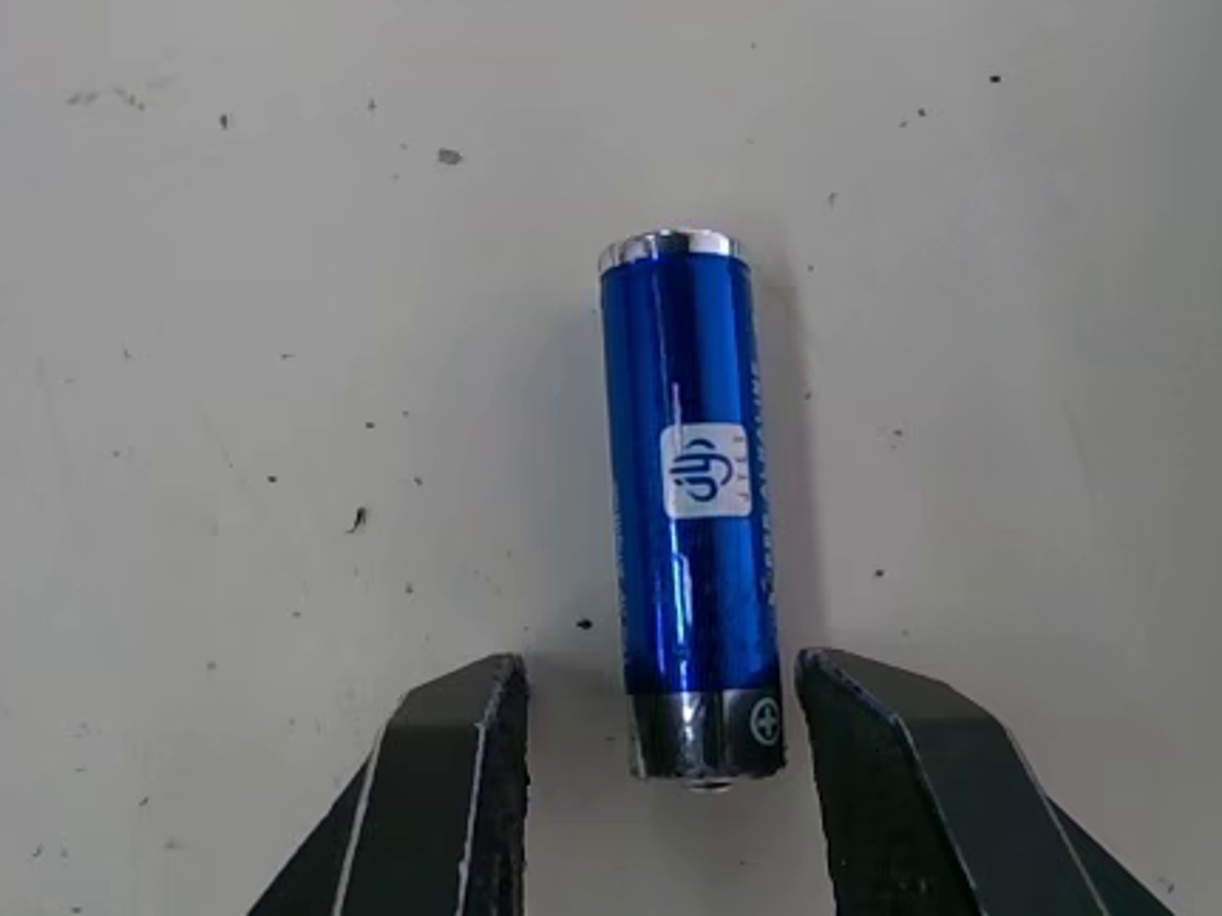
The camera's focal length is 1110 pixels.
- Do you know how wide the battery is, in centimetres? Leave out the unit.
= 1.3
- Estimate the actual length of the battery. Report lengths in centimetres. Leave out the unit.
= 4.9
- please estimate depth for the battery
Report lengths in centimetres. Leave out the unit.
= 9.6
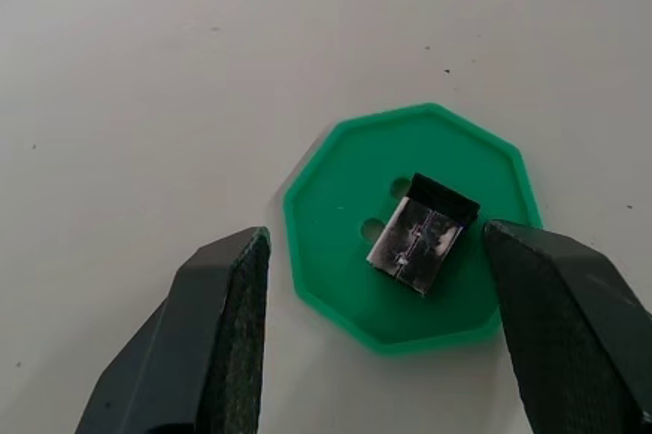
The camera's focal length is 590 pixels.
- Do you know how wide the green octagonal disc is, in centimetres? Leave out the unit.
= 4.6
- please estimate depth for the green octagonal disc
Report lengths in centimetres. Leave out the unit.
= 11.3
